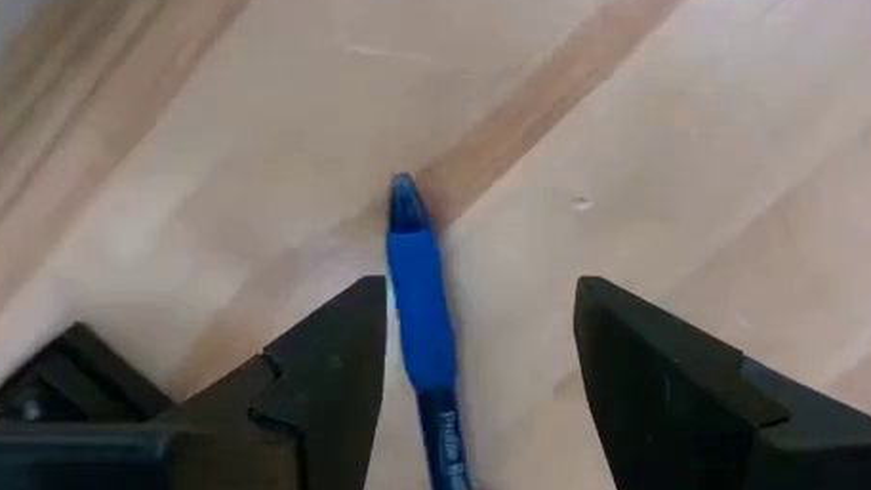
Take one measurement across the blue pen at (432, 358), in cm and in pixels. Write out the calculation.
True size ≈ 1.0 cm
Endpoints: (405, 363), (456, 354)
Size in the image = √((456 − 405)² + (363 − 354)²) = 52 px
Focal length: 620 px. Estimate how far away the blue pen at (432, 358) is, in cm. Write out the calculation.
Depth = focal length × true size ÷ size in the image = 620 × 1.0 ÷ 52 = 11.9 cm
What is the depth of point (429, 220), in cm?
12.3
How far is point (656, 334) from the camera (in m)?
0.080
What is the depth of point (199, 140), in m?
0.120
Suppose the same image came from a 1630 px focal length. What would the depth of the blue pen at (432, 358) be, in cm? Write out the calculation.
Depth = focal length × true size ÷ size in the image = 1630 × 1.0 ÷ 52 = 31.3 cm
